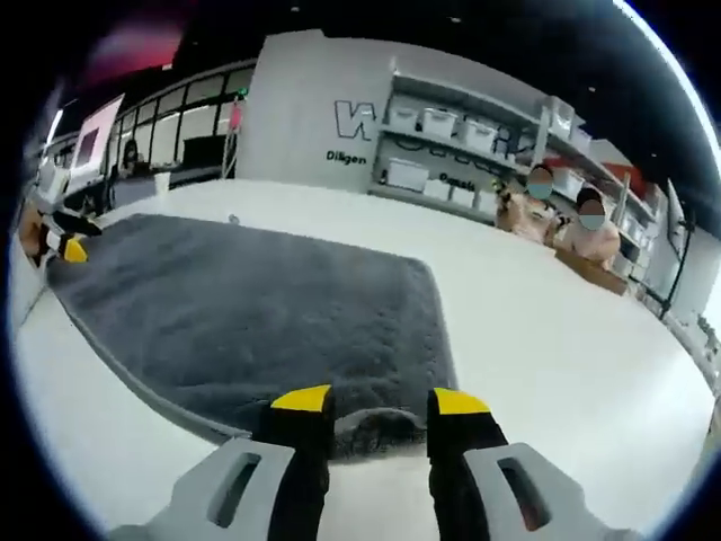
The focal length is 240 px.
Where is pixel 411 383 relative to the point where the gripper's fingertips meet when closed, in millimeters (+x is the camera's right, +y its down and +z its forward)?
(16, 18, 31)

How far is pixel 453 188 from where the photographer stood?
213.9cm

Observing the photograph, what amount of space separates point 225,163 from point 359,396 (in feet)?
9.98

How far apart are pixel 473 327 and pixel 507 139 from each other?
295.2 cm

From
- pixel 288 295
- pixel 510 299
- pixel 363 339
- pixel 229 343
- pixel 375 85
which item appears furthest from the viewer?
pixel 375 85

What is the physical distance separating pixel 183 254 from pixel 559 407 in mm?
469

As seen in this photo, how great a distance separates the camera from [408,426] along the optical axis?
12.6 centimetres

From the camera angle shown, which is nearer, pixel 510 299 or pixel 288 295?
pixel 288 295

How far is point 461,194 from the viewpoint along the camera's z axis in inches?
85.12

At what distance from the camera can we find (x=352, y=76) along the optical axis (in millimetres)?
1955

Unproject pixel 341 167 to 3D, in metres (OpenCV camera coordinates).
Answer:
(-0.355, -1.292, 2.482)

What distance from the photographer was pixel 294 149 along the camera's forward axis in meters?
2.36

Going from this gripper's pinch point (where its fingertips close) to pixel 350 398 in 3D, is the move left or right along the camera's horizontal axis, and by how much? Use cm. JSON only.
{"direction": "left", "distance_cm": 2.6}

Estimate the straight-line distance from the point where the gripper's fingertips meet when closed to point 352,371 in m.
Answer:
0.04

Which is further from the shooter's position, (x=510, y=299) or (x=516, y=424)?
(x=510, y=299)

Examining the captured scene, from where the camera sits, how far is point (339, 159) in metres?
2.44

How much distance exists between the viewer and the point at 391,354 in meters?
0.18

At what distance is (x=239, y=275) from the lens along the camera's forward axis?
238 mm

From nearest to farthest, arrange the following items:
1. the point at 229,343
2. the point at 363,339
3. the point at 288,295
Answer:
the point at 229,343 < the point at 363,339 < the point at 288,295

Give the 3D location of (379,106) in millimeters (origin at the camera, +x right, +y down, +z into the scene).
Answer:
(65, -1943, 2142)

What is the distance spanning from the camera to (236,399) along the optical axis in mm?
116

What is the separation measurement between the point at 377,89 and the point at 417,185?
1.28 metres

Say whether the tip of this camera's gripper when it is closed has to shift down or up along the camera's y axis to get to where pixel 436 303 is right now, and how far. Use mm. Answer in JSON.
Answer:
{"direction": "up", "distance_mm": 30}

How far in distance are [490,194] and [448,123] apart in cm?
88.0

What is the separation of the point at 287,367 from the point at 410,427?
91 millimetres

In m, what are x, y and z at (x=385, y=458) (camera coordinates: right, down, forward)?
(0.007, 0.099, 0.107)

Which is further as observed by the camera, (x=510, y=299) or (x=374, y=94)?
(x=374, y=94)
